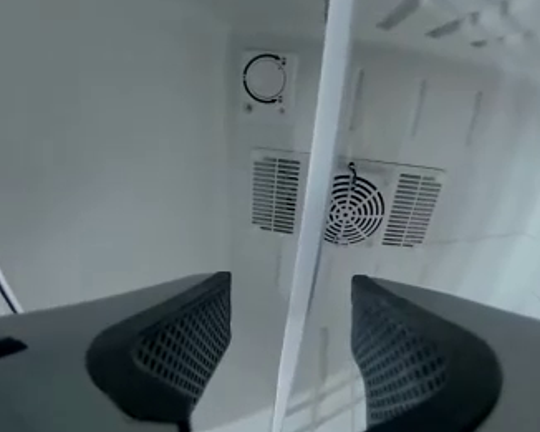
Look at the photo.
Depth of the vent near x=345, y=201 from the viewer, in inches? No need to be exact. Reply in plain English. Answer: Looking through the camera, the vent near x=345, y=201 is about 10in away.
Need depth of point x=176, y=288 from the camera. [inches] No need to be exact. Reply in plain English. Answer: In camera coordinates, point x=176, y=288 has a depth of 3in.
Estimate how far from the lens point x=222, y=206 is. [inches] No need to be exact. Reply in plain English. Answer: The distance between the lens and point x=222, y=206 is 11in.
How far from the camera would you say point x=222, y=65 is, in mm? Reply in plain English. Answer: Point x=222, y=65 sits 198mm from the camera.
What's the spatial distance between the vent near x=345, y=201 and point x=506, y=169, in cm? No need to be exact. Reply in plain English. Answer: The vector from the vent near x=345, y=201 to point x=506, y=169 has a length of 18cm.
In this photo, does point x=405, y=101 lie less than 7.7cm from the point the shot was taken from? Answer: No.
